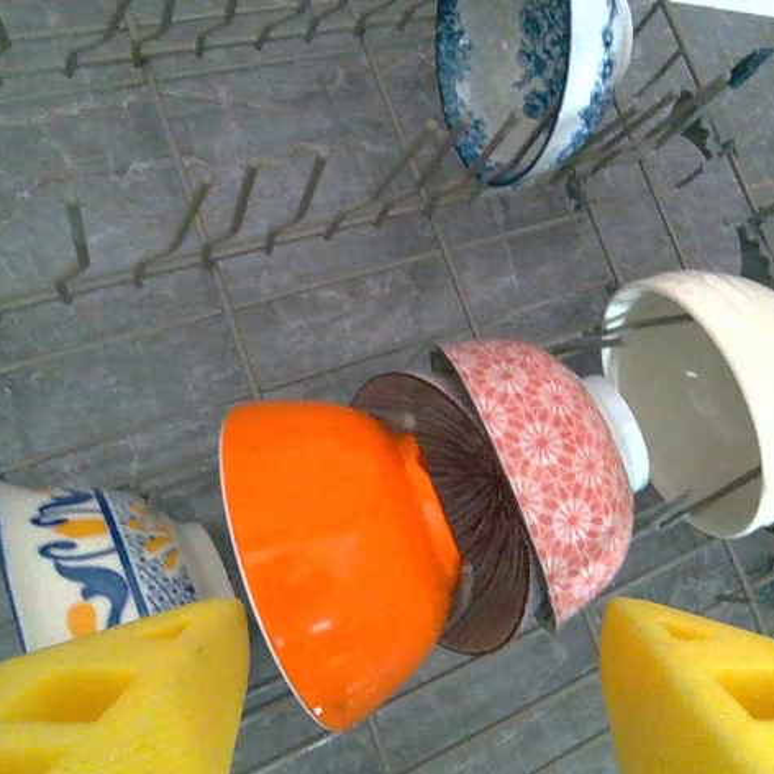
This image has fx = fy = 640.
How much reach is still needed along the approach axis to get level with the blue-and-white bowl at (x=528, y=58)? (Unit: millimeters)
292 millimeters.
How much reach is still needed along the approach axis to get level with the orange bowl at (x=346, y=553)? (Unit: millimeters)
78 millimeters.
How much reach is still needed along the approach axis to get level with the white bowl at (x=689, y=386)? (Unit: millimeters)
212 millimeters.
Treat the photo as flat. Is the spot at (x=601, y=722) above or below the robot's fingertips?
Below.
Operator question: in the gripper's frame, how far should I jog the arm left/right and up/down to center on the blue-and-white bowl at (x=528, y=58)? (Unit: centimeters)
Right: 5.2 centimeters, up: 8.2 centimeters.
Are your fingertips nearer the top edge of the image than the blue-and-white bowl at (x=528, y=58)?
No.
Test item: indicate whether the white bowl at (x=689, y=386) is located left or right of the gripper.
Right.
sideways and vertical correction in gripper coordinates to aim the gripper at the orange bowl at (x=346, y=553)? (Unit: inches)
Left: 0.9 inches, down: 2.1 inches.
